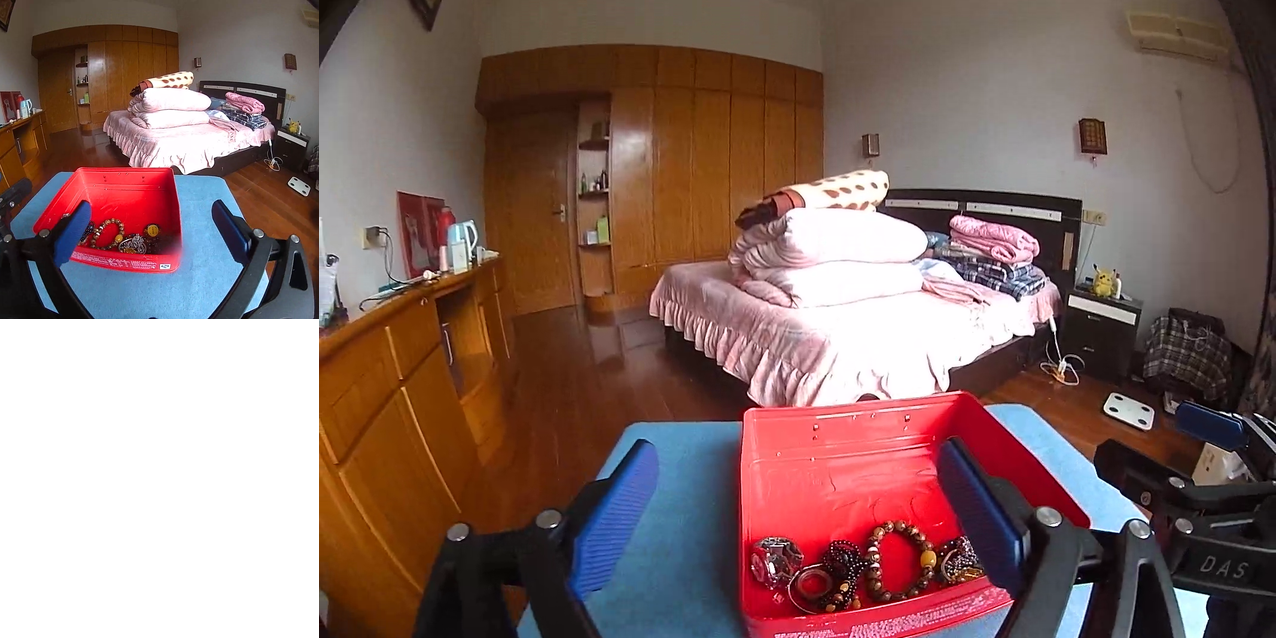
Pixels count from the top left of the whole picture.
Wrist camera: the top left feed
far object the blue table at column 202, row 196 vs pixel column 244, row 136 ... pixel column 244, row 136
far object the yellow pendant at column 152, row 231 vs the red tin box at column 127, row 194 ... the red tin box
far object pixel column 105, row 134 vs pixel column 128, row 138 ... pixel column 105, row 134
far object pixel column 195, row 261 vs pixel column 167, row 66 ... pixel column 167, row 66
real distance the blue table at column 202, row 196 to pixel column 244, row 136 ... 4.1 feet
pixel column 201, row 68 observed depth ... 9.2 feet
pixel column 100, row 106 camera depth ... 9.9 feet
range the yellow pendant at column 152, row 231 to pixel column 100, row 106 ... 10.8 feet
